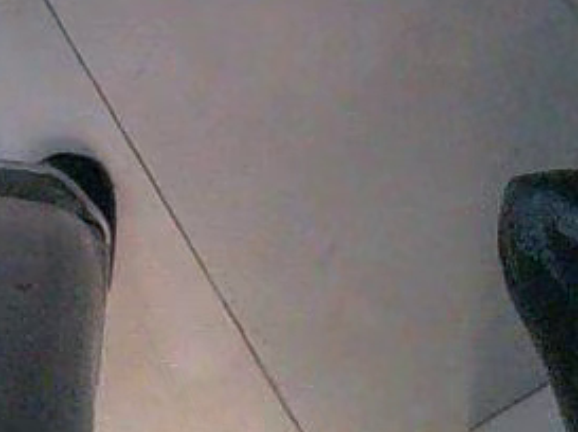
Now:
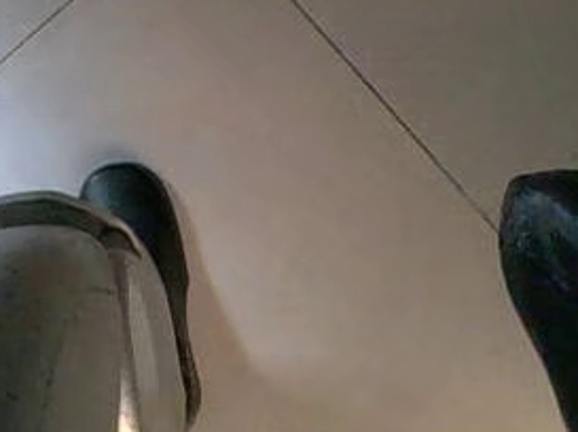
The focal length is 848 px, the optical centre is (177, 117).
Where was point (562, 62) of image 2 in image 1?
[328, 165]
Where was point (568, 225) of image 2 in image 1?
on the gripper
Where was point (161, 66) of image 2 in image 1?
out of view
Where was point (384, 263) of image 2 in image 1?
[117, 328]
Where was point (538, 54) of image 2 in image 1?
[307, 153]
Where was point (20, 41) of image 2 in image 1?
out of view
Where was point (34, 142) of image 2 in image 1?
out of view
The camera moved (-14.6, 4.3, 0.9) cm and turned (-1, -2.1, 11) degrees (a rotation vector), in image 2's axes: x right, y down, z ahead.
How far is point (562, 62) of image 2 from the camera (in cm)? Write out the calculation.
Same point in image 1: (328, 165)
Lens distortion: small
Without the rotation = (328, 165) rotated by (1, 2.1, -11) degrees = (365, 118)
Disparity in x = 365 − 562 = -197 px
Pixels from centre = 365 − 177 = 188 px
Depth = (focal length × move right − pixels from centre × move ahead) / disparity = (848 × (-14.6) − 188 × 0.9) / (-197) = (-12380.8 − 169.2) / (-197) = -12550 / (-197) = 63.7 cm
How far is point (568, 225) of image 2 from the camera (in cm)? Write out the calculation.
Same point in image 1: it moves with the camera, so can't triangulate
Depth ≈ 8.4 cm
